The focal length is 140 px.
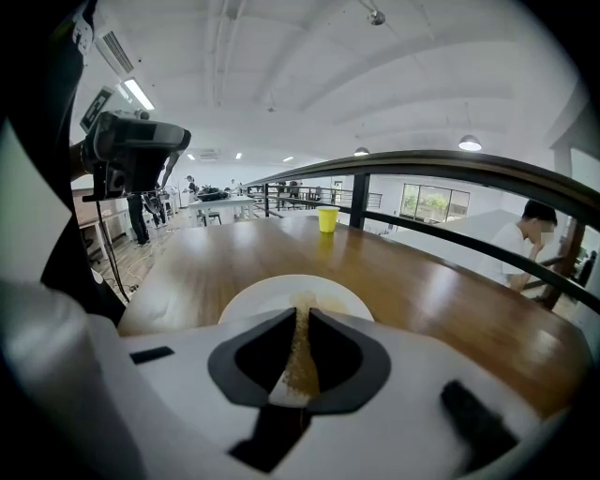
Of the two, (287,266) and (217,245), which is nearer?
(287,266)

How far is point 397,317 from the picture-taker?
0.445 ft

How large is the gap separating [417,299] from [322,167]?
72.2 centimetres

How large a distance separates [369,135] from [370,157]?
17.469ft

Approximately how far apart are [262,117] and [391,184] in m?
5.664

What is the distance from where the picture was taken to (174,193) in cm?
405.5

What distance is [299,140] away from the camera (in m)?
4.235

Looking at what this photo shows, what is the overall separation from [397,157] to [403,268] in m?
0.372

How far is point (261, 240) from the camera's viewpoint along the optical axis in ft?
1.211

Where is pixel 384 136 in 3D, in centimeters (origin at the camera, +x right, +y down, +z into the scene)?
(281.5, -358.4, 385.3)

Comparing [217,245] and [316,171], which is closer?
[217,245]

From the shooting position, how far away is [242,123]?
3242 mm

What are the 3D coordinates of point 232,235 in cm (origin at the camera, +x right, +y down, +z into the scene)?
(-21.2, -1.1, 39.8)

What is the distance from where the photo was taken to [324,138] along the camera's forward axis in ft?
14.204

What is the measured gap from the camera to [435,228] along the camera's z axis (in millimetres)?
339

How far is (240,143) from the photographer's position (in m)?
3.943

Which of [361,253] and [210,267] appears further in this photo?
[361,253]

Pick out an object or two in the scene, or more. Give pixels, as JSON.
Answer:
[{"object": "thin yellowish sponge", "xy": [300, 352]}]
